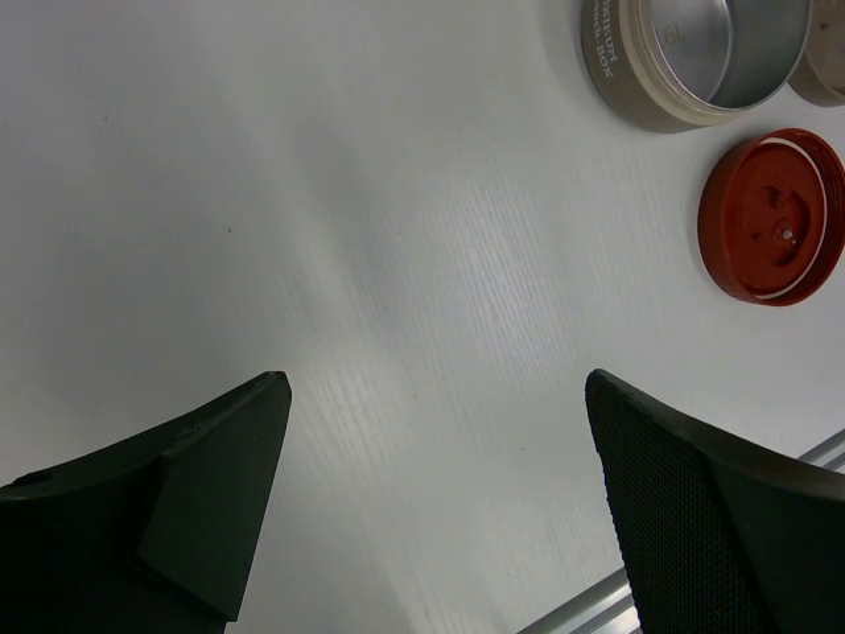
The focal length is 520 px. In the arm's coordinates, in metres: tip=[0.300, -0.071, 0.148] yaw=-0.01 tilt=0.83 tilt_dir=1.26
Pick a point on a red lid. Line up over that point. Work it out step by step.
Red lid: at (773, 201)
Spot straight below the gripper: (358, 333)
Offset right in the picture ≈ 0.285 m
Offset up in the picture ≈ 0.081 m
Picture right, in the arm's axes = (cos(yaw), sin(yaw)) = (cos(-0.01), sin(-0.01)) = (1.000, -0.010)
Picture up, in the arm's axes = (-sin(yaw), cos(yaw)) = (0.010, 1.000)
Move = offset right × picture right + offset up × picture up = 0.285 × (1.000, -0.010) + 0.081 × (0.010, 1.000) = (0.286, 0.078) m
New position = tip + move = (0.300, -0.071) + (0.286, 0.078) = (0.586, 0.007) m
Distance to move = √(0.286² + 0.078²) = 0.296 m
Lined up already (within 0.02 m)? 0.296 ≥ 0.02, so no
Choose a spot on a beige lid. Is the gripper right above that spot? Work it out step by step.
Beige lid: at (820, 73)
Spot straight below the gripper: (358, 333)
Offset right in the picture ≈ 0.311 m
Offset up in the picture ≈ 0.165 m
Picture right, in the arm's axes = (cos(yaw), sin(yaw)) = (cos(-0.01), sin(-0.01)) = (1.000, -0.010)
Picture up, in the arm's axes = (-sin(yaw), cos(yaw)) = (0.010, 1.000)
Move = offset right × picture right + offset up × picture up = 0.311 × (1.000, -0.010) + 0.165 × (0.010, 1.000) = (0.313, 0.162) m
New position = tip + move = (0.300, -0.071) + (0.313, 0.162) = (0.613, 0.091) m
Distance to move = √(0.313² + 0.162²) = 0.352 m
Lined up (within 0.02 m)? 0.352 ≥ 0.02, so no
